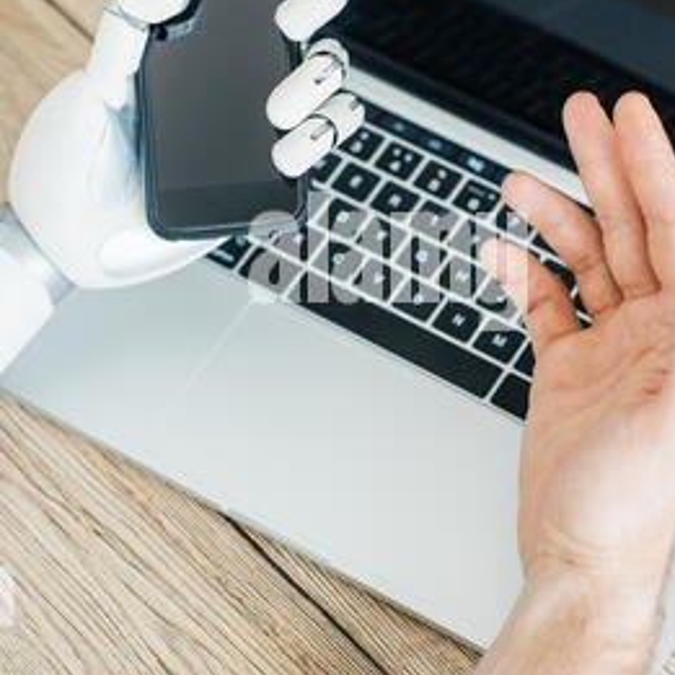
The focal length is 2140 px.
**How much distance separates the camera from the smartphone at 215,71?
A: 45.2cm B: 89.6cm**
B

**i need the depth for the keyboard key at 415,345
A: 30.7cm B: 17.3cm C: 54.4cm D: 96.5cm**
D

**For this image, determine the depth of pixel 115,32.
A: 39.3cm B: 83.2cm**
B

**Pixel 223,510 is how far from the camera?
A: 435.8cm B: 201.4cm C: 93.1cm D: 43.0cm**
C

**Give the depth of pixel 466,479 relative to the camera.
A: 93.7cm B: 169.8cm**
A

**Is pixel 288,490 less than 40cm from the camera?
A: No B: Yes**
A

